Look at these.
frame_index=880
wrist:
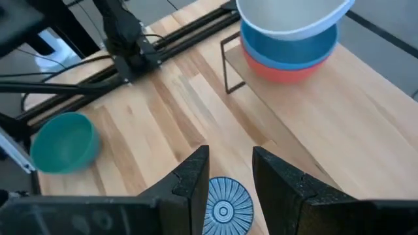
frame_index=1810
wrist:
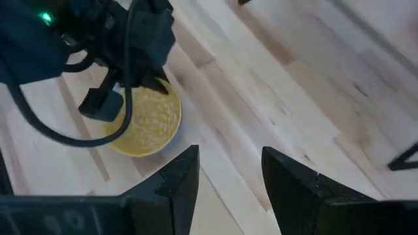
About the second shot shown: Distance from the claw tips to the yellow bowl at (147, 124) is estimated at 272 millimetres.
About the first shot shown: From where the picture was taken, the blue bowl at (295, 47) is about 335 millimetres away.
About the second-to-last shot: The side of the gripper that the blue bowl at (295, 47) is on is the right.
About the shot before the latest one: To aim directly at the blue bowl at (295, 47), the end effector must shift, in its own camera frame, up.
